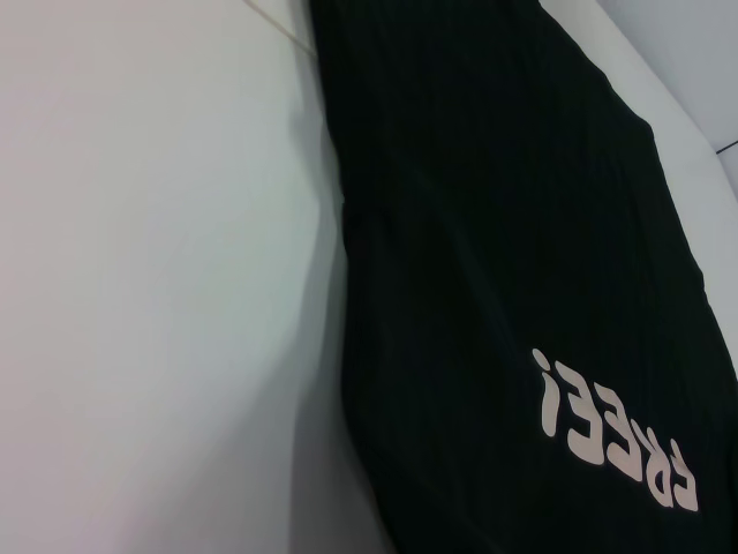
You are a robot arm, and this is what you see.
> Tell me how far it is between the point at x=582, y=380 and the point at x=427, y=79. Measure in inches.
7.5
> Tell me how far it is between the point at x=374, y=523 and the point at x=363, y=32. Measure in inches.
9.7
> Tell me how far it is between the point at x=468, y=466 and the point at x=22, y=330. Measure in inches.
6.7
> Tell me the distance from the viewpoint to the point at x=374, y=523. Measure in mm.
230
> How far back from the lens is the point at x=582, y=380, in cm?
39.1
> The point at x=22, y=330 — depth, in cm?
17.2
